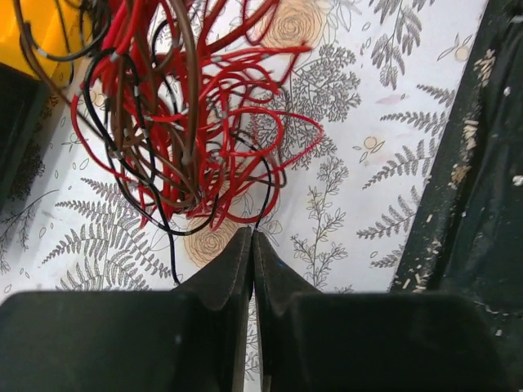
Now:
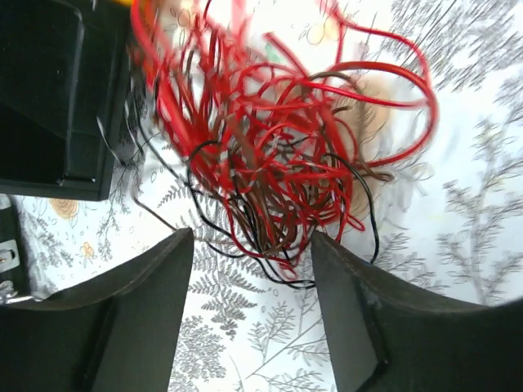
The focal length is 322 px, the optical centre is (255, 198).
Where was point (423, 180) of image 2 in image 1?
[275, 233]
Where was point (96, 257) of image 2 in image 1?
out of view
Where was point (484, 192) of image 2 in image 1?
[317, 242]
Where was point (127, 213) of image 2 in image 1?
[5, 270]
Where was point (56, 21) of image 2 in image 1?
out of view
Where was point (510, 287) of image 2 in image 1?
hidden
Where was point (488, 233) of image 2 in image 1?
[322, 274]
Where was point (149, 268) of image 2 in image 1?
on the gripper
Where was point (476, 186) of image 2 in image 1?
[311, 238]
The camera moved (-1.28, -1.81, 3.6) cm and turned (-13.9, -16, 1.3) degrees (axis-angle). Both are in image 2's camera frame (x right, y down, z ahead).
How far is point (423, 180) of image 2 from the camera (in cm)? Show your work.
In image 1: (275, 233)
Lens distortion: small
Corrected for the turn = (275, 233) rotated by (13.9, 16, -1.3) degrees = (370, 152)
Parallax in x = 370 - 423 = -53 px
Pixels from centre = 370 - 255 = 115 px
Depth = (focal length × move right - pixels from centre × move ahead) / parallax = (322 × (-1.28) - 115 × 3.6) / (-53) = (-412.16 - 414) / (-53) = -826.16 / (-53) = 15.6 cm
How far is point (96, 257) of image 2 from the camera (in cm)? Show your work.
In image 1: out of view, so can't triangulate
Estimated depth ≈ 27.7 cm
